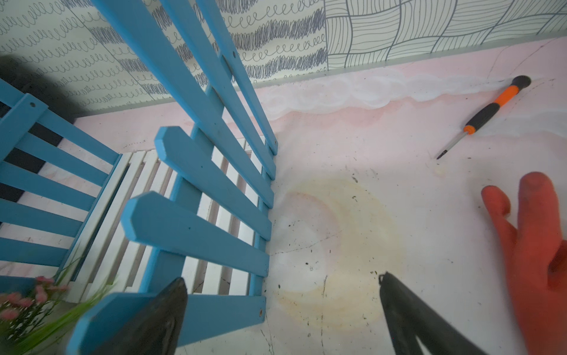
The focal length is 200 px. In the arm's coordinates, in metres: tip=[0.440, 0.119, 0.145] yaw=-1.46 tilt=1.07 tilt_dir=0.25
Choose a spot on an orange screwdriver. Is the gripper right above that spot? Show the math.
Orange screwdriver: pixel (489, 112)
Going straight down, the gripper lands at: (311, 303)
Offset right in the picture ≈ 0.218 m
Offset up in the picture ≈ 0.171 m
Picture right, in the arm's axes = (cos(yaw), sin(yaw)) = (cos(-1.46), sin(-1.46)) = (0.111, -0.994)
Picture up, in the arm's axes = (-sin(yaw), cos(yaw)) = (0.994, 0.111)
Move = offset right × picture right + offset up × picture up = 0.218 × (0.111, -0.994) + 0.171 × (0.994, 0.111) = (0.194, -0.198) m
Target = tip + move = (0.440, 0.119) + (0.194, -0.198) = (0.634, -0.079) m
Length of the move = √(0.194² + (-0.198)²) = 0.277 m
Lined up (within 0.02 m)? 0.277 ≥ 0.02, so no
